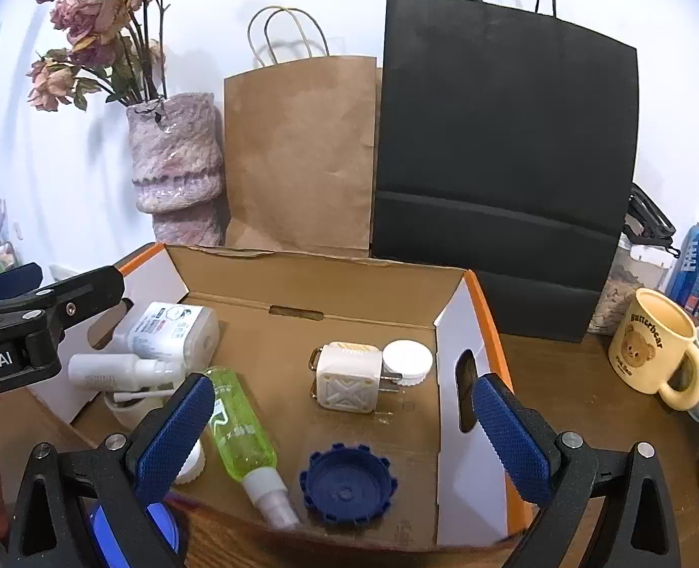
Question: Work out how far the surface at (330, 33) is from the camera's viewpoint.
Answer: It's about 0.288 metres away.

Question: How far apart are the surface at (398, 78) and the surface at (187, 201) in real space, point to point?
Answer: That's roughly 0.275 metres.

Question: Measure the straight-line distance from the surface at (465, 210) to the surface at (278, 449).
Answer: It comes to 0.243 metres.

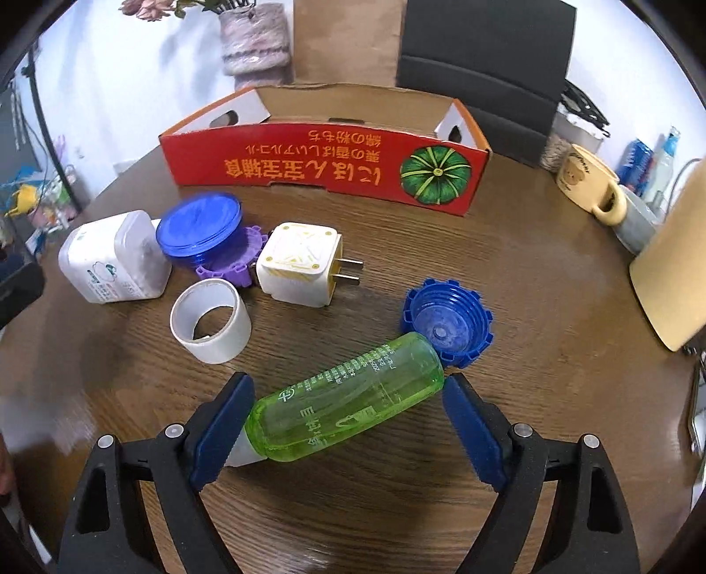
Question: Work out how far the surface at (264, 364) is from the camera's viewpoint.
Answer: It's about 0.143 metres away.

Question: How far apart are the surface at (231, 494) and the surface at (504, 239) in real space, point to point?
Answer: That's roughly 0.275 metres.

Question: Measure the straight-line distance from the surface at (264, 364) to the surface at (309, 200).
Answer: It comes to 0.153 metres.

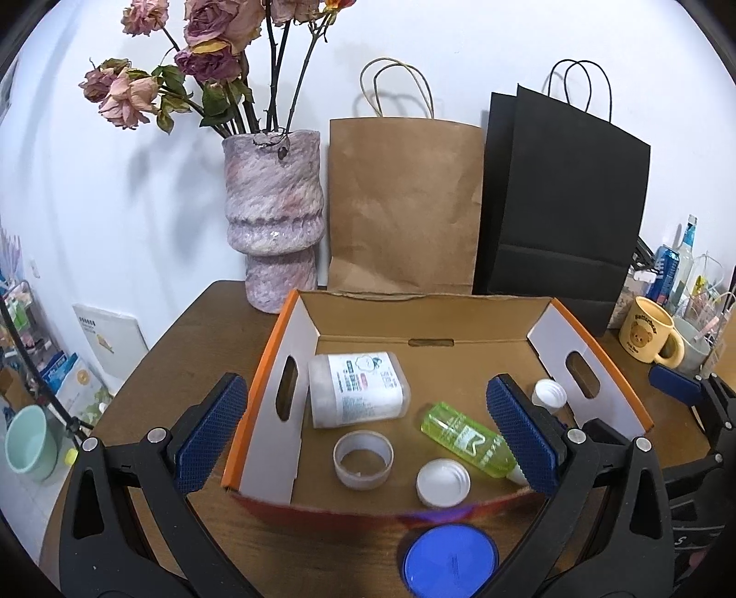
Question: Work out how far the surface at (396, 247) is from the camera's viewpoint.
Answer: It's about 0.363 metres away.

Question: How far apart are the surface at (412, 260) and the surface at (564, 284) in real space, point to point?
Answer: That's roughly 0.218 metres.

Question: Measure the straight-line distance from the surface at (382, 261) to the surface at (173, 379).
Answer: It comes to 0.303 metres.

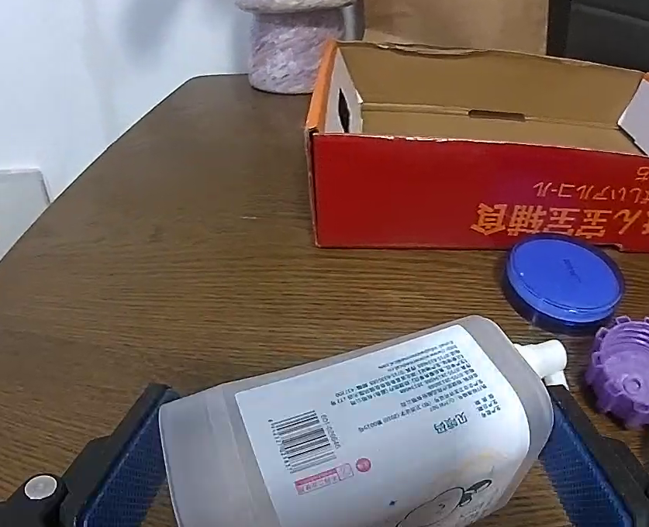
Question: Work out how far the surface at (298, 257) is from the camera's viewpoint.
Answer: It's about 0.263 metres away.

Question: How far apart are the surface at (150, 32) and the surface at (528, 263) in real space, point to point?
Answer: That's roughly 0.565 metres.

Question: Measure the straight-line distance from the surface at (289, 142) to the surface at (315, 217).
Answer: It comes to 0.151 metres.

